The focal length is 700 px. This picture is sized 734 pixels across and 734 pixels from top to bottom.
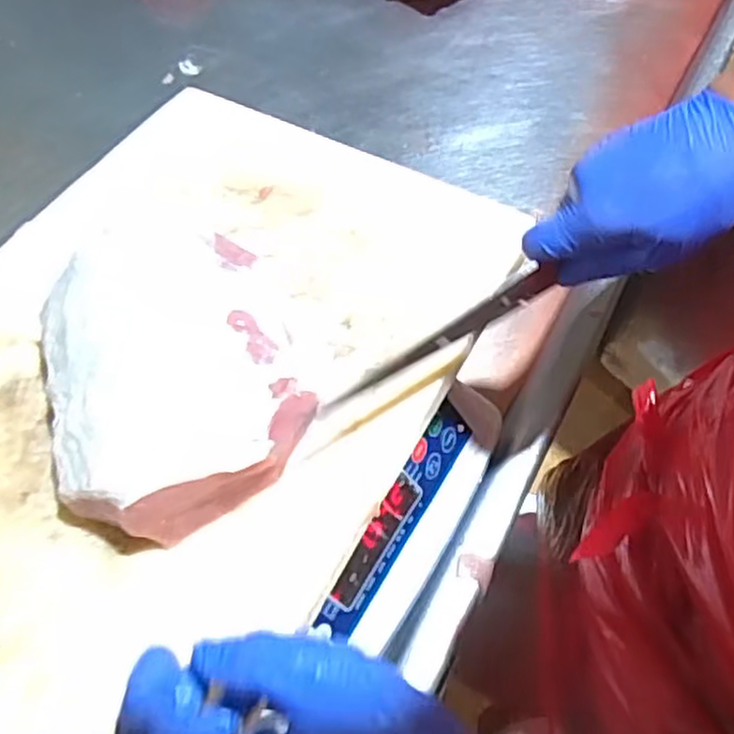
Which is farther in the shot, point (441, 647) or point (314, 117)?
point (314, 117)

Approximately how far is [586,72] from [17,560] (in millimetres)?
757

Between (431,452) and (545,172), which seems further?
(545,172)

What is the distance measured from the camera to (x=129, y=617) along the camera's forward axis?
38.7cm

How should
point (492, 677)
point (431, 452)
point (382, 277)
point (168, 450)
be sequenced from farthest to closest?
point (492, 677) > point (431, 452) > point (382, 277) > point (168, 450)

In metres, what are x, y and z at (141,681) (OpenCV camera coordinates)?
(-0.076, 0.112, 0.302)

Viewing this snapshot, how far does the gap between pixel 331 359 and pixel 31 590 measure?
17.9 cm

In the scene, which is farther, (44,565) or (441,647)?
(441,647)

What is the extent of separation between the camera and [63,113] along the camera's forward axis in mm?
885

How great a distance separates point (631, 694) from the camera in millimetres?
389

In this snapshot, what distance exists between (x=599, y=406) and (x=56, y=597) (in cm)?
127.6

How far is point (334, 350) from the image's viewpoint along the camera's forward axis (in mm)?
440

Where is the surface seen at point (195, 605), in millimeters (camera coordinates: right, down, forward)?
(-75, 110, 386)

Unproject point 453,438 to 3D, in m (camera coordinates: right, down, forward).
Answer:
(0.068, 0.048, 0.515)

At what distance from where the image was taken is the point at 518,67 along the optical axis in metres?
0.827

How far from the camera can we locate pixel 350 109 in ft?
2.693

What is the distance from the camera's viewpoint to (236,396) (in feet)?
1.264

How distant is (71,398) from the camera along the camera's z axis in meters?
0.403

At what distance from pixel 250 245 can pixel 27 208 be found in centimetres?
44.0

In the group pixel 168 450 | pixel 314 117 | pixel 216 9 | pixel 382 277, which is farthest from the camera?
pixel 216 9

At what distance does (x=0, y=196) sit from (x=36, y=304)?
0.411m

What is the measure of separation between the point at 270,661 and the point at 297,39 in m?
0.804

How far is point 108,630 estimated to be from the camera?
38.6 centimetres
